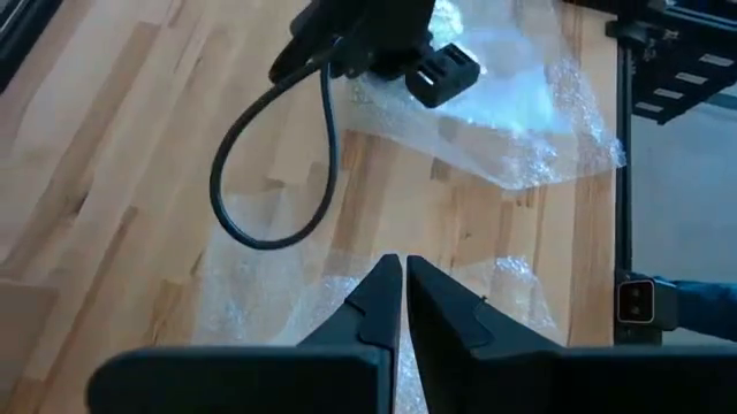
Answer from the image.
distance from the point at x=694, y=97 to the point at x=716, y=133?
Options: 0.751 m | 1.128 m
1.128 m
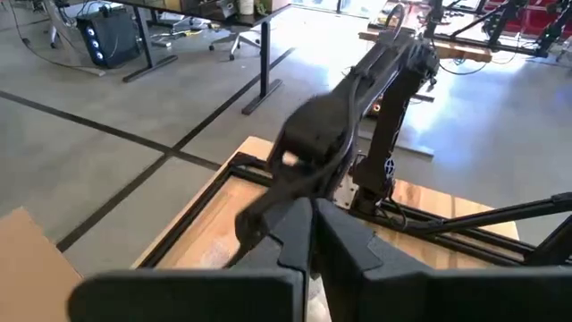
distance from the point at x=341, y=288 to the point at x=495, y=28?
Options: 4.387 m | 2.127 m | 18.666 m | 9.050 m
2.127 m
